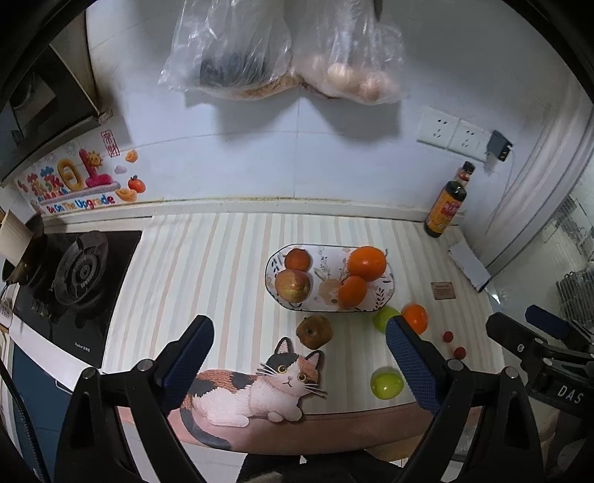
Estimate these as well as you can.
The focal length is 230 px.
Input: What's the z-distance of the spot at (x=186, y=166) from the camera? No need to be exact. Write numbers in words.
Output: four hundred seventy-four millimetres
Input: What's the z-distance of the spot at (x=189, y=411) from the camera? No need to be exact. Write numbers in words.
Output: three hundred twelve millimetres
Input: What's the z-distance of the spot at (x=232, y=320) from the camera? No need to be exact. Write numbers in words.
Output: four hundred twenty-nine millimetres
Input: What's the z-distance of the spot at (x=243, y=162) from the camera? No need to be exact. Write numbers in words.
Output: four hundred eighty millimetres
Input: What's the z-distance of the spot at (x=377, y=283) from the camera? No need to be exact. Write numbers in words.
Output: four hundred eighty millimetres
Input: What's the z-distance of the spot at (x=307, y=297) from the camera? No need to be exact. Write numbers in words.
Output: four hundred fifty-seven millimetres
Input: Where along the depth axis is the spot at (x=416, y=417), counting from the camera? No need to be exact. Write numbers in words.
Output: three hundred sixteen millimetres
